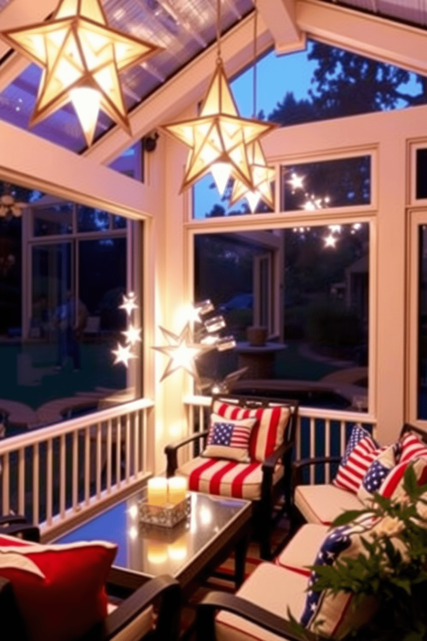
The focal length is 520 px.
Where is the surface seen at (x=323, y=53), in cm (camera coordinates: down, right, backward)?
(-225, 93, -435)

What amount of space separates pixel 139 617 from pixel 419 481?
1.54 metres

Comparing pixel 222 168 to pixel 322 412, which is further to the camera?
pixel 322 412

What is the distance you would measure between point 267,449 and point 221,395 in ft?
2.47

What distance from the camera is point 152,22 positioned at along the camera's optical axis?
381 cm

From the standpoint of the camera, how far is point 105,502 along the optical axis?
4.29 meters

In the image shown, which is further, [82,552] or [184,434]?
[184,434]

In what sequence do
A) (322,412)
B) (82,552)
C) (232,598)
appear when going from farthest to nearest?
(322,412) > (232,598) > (82,552)

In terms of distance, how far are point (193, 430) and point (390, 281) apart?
2.30 metres

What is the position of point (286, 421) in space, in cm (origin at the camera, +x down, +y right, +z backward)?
(81, 58, -410)

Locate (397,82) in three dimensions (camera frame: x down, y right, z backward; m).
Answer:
(-1.89, 1.46, -4.09)

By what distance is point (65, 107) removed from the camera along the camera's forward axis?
147 inches

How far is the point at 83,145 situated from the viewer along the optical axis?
4.04 meters

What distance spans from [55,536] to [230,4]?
14.0 feet

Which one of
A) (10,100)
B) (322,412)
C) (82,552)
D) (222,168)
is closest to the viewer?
(82,552)

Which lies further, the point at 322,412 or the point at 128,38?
the point at 322,412

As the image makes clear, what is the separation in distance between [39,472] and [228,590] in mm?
1779

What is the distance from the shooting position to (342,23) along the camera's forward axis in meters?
4.05

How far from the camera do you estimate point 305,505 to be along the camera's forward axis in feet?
10.6

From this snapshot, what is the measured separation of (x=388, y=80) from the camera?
4.13m

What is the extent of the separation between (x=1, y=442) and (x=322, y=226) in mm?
2947

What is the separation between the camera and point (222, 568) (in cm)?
340

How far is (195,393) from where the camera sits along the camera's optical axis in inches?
195
